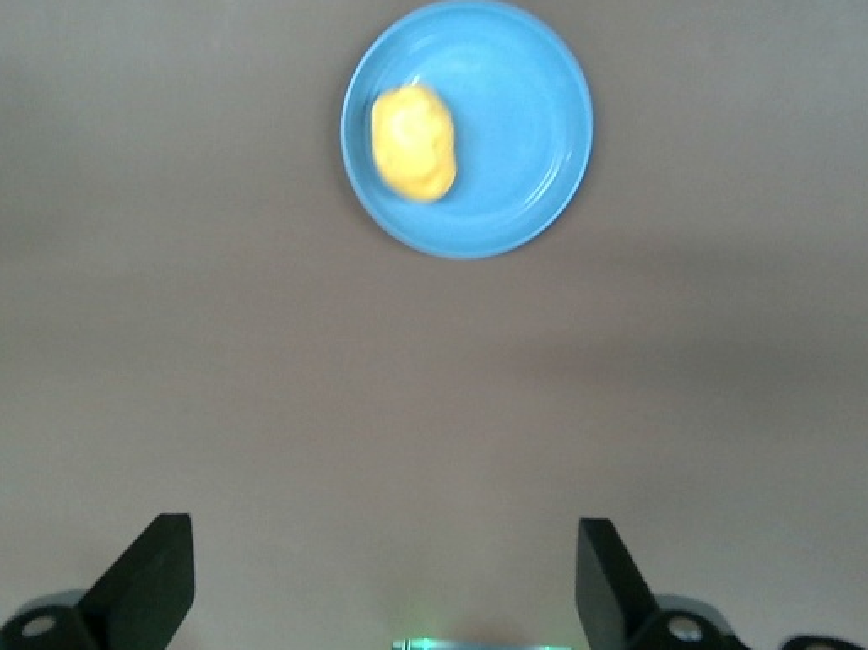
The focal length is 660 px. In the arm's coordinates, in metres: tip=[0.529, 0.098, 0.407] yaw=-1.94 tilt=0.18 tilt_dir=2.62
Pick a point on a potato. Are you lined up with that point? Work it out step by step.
Potato: pixel (411, 142)
Where the gripper would land: (430, 224)
Offset right in the picture ~ -0.013 m
Offset up in the picture ~ 0.069 m
Picture right, in the arm's axes = (cos(yaw), sin(yaw)) = (cos(-1.94), sin(-1.94)) = (-0.361, -0.933)
Picture up, in the arm's axes = (-sin(yaw), cos(yaw)) = (0.933, -0.361)
Move = offset right * picture right + offset up * picture up = -0.013 * (-0.361, -0.933) + 0.069 * (0.933, -0.361) = (0.069, -0.013) m
Target = tip + move = (0.529, 0.098) + (0.069, -0.013) = (0.598, 0.085) m
Length of the move = sqrt(0.069**2 + (-0.013)**2) = 0.070 m
Lined up (within 0.02 m)? 0.070 >= 0.02, so no
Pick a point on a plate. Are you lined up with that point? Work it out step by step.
Plate: pixel (524, 139)
Where the gripper would land: (430, 224)
Offset right in the picture ~ 0.078 m
Offset up in the picture ~ 0.068 m
Picture right, in the arm's axes = (cos(yaw), sin(yaw)) = (cos(-1.94), sin(-1.94)) = (-0.361, -0.933)
Picture up, in the arm's axes = (-sin(yaw), cos(yaw)) = (0.933, -0.361)
Move = offset right * picture right + offset up * picture up = 0.078 * (-0.361, -0.933) + 0.068 * (0.933, -0.361) = (0.035, -0.097) m
Target = tip + move = (0.529, 0.098) + (0.035, -0.097) = (0.564, 0.001) m
Length of the move = sqrt(0.035**2 + (-0.097)**2) = 0.103 m
Lined up (within 0.02 m)? 0.103 >= 0.02, so no
